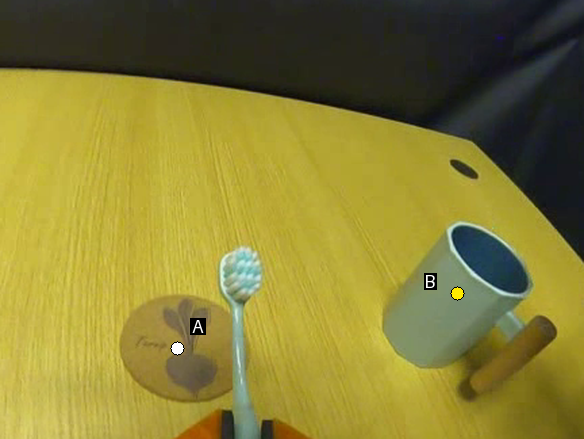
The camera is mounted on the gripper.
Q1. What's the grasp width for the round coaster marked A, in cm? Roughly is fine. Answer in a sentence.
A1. Side to side, the width of the round coaster marked A is about 7 cm.

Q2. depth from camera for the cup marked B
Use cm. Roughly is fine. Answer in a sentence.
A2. The camera's distance to the cup marked B comes out to 26 cm.

